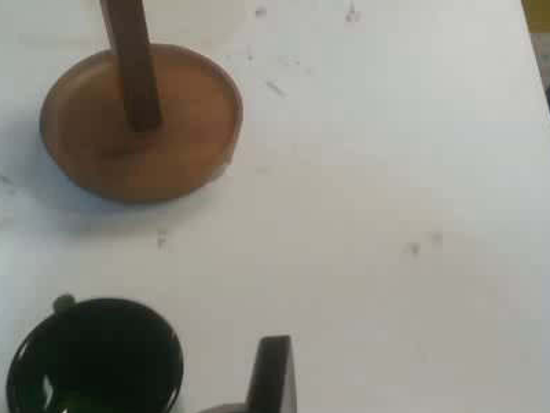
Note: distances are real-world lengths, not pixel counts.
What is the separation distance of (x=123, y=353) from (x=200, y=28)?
0.327 metres

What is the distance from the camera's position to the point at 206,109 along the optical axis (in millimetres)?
646

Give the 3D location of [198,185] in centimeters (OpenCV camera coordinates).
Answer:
(-5.6, -1.6, 61.5)

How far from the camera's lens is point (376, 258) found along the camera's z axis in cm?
58.6

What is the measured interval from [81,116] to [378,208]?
9.17 inches

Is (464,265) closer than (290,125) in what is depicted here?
Yes

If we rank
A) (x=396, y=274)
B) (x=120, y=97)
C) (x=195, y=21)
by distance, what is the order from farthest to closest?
(x=195, y=21)
(x=120, y=97)
(x=396, y=274)

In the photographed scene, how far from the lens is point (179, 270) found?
0.580m

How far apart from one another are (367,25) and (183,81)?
178 millimetres

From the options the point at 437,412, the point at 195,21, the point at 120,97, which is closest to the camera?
the point at 437,412

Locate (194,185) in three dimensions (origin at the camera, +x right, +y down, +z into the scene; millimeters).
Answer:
(-59, -16, 612)

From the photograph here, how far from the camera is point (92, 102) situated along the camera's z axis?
25.33 inches

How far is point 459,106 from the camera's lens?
2.203ft

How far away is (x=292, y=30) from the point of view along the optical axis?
720 millimetres

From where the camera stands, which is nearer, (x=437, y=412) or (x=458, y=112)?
(x=437, y=412)

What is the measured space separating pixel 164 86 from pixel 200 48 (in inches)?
2.86

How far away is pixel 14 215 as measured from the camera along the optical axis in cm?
60.8

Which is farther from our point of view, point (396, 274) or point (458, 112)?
point (458, 112)

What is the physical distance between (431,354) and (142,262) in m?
0.208

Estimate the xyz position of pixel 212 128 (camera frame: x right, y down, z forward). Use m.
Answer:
(-0.048, -0.059, 0.637)

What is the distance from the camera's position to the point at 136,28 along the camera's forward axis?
55.3 cm

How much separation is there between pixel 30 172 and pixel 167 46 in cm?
14.6

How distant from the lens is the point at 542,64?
1477 mm
